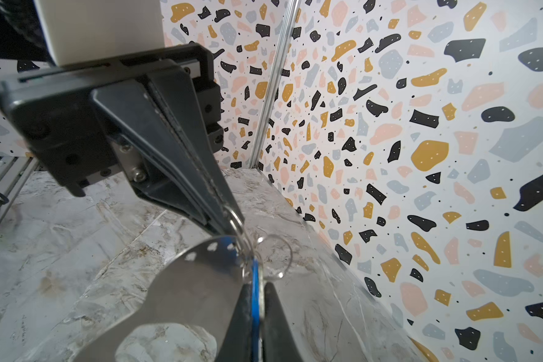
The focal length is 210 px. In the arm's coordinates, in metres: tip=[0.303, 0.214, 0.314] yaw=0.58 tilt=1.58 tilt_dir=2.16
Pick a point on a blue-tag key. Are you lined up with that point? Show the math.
Blue-tag key: at (257, 299)
Where the gripper would land if lowered vertically: (255, 293)
Error right in the image ≈ -0.004 m
Error up in the image ≈ -0.011 m
Image right, in the arm's axes = (cos(yaw), sin(yaw)) = (cos(0.58), sin(0.58)) = (0.836, 0.548)
Image up, in the arm's axes = (-sin(yaw), cos(yaw)) = (-0.548, 0.836)
Move = error right × image right + error up × image up = -0.004 × (0.836, 0.548) + (-0.011) × (-0.548, 0.836) = (0.003, -0.011) m
Goal = tip + move = (0.303, 0.214) + (0.003, -0.011) = (0.306, 0.203) m
Distance to move = √(0.003² + (-0.011)²) = 0.011 m
Lined up (within 0.02 m)? 0.011 < 0.02, so yes
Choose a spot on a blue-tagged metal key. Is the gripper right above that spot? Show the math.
Blue-tagged metal key: at (255, 281)
Where the gripper would land if lowered vertically: (255, 293)
Error right in the image ≈ -0.003 m
Error up in the image ≈ -0.003 m
Image right, in the arm's axes = (cos(yaw), sin(yaw)) = (cos(0.58), sin(0.58)) = (0.836, 0.548)
Image up, in the arm's axes = (-sin(yaw), cos(yaw)) = (-0.548, 0.836)
Move = error right × image right + error up × image up = -0.003 × (0.836, 0.548) + (-0.003) × (-0.548, 0.836) = (-0.001, -0.004) m
Goal = tip + move = (0.303, 0.214) + (-0.001, -0.004) = (0.302, 0.210) m
Distance to move = √((-0.001)² + (-0.004)²) = 0.004 m
Lined up (within 0.02 m)? 0.004 < 0.02, so yes
